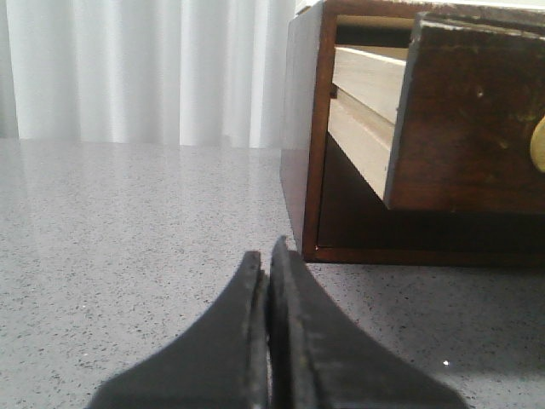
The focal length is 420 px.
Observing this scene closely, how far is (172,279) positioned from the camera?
323 mm

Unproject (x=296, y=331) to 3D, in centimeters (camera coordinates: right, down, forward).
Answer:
(0.4, 2.7, 7.9)

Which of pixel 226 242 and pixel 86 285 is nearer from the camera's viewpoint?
pixel 86 285

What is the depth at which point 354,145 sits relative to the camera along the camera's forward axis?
24.4 cm

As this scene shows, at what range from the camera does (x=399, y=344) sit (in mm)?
262

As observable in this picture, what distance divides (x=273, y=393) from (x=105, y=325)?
0.676 ft

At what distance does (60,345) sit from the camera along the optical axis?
247mm

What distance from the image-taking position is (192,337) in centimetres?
7.5

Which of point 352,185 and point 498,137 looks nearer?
point 498,137

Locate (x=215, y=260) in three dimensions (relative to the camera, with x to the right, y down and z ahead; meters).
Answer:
(-0.049, 0.063, 0.353)

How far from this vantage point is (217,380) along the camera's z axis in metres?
0.059

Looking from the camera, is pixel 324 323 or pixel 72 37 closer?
pixel 324 323

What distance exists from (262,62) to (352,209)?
0.454 metres

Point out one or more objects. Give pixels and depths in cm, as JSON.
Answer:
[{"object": "drawer", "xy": [464, 119], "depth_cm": 17.1}]

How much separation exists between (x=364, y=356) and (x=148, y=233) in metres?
0.358

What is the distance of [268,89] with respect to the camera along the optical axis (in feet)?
2.407

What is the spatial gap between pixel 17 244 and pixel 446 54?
14.51 inches

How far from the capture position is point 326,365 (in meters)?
0.064
